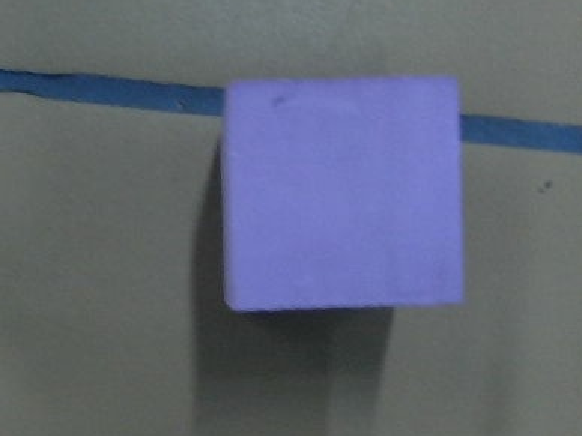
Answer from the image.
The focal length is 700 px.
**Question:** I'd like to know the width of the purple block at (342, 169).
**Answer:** 2.4 inches

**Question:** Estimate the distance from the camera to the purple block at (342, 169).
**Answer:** 7.0 inches

